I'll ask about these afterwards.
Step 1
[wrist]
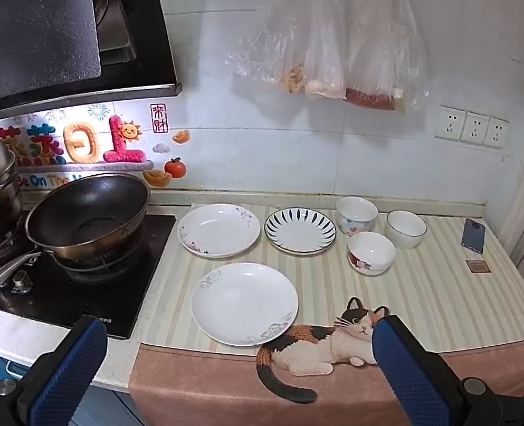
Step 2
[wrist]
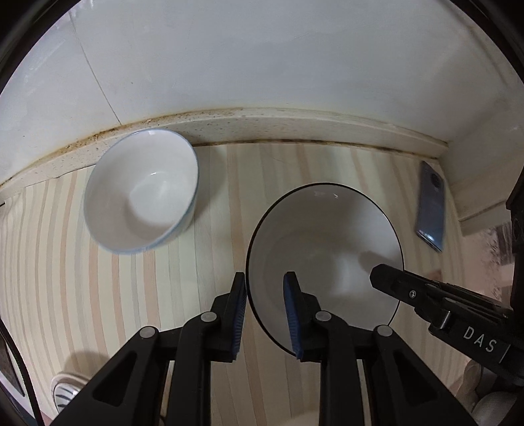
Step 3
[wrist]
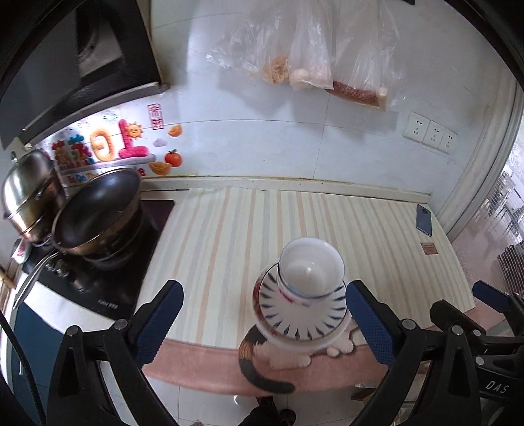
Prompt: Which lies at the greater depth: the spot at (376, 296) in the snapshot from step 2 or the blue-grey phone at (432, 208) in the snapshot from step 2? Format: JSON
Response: {"value": "blue-grey phone at (432, 208) in the snapshot from step 2"}

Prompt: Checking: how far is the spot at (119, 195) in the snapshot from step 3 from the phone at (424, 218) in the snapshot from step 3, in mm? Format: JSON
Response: {"value_mm": 1028}

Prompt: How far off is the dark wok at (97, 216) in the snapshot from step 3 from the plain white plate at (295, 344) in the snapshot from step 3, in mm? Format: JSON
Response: {"value_mm": 611}

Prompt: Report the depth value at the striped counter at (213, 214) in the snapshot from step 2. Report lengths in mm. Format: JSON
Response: {"value_mm": 217}

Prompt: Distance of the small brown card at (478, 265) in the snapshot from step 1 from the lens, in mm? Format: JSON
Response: {"value_mm": 735}

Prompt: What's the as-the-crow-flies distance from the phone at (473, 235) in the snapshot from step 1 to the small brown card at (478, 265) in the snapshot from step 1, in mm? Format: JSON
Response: {"value_mm": 134}

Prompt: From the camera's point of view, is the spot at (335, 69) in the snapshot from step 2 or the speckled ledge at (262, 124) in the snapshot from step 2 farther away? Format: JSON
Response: {"value": "speckled ledge at (262, 124) in the snapshot from step 2"}

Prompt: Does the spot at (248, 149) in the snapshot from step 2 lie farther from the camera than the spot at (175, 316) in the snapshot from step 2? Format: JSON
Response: {"value": true}

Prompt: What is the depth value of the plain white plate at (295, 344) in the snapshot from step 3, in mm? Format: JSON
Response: {"value_mm": 305}

